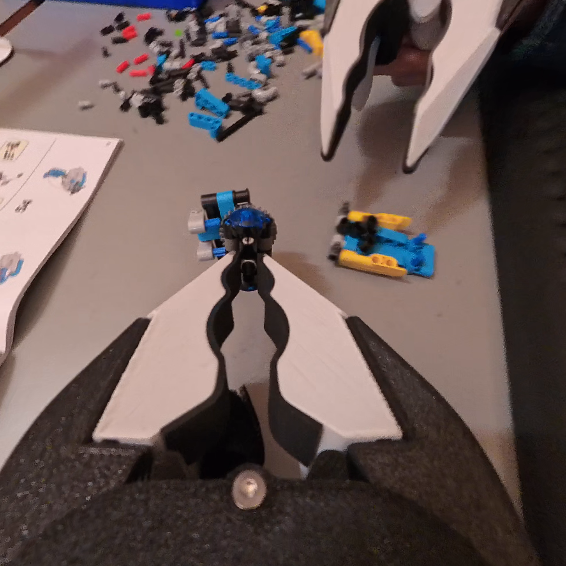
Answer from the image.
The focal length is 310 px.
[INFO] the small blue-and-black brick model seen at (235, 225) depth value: 0.131 m.
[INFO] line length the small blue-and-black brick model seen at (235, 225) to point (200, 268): 0.080 m.
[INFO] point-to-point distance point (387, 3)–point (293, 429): 0.209 m.
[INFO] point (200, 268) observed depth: 0.202 m.
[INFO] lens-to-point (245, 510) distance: 0.051 m.
